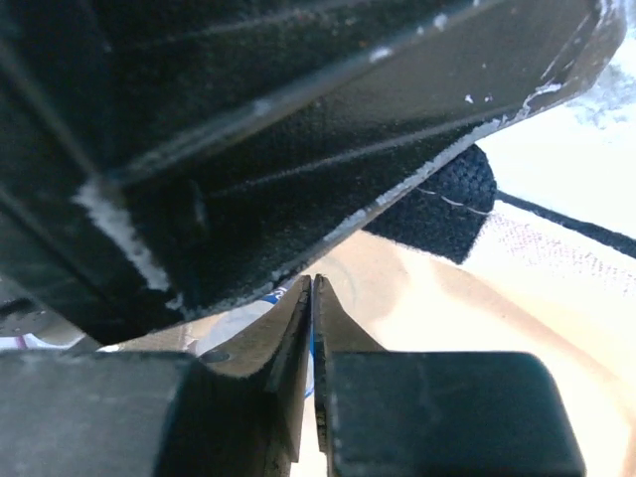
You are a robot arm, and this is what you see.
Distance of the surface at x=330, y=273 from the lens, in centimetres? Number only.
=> 33.1
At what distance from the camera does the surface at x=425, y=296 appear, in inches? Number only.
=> 12.5
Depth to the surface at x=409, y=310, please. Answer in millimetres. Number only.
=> 321
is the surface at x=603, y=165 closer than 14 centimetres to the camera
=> no
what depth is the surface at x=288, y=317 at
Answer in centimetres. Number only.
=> 11.0
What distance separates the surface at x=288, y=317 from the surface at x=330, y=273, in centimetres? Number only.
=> 22.1
